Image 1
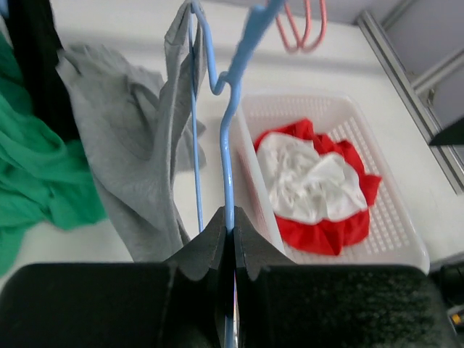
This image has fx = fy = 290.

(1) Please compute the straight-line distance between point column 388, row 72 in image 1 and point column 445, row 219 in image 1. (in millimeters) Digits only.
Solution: 446
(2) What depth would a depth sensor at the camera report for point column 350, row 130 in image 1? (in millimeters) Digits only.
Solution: 549
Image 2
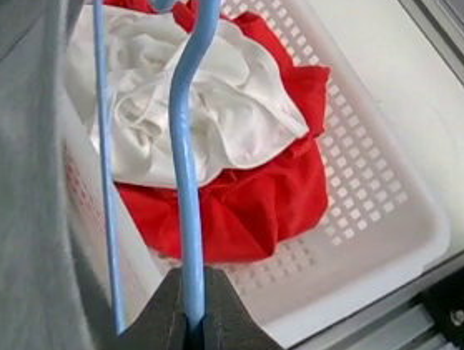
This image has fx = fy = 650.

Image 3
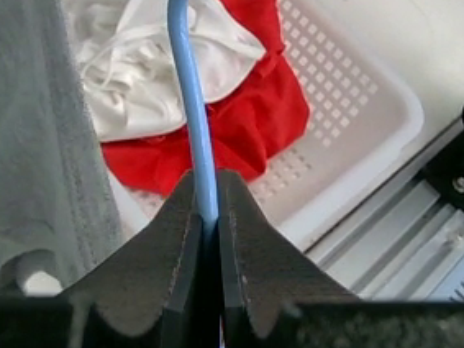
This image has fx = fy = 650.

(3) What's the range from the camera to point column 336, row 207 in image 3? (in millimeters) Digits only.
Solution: 428
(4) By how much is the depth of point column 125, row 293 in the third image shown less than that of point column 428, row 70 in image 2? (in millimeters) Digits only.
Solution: 741
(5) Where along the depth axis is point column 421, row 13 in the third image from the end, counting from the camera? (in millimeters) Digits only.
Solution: 850
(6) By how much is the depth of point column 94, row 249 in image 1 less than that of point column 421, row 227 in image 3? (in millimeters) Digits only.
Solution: 199
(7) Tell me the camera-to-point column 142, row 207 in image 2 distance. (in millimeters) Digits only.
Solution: 464
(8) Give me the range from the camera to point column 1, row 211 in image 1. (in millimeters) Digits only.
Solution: 334
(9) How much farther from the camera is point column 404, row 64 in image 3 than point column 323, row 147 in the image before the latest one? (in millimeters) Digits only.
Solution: 148
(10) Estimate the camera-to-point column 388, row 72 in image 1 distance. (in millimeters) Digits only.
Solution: 831
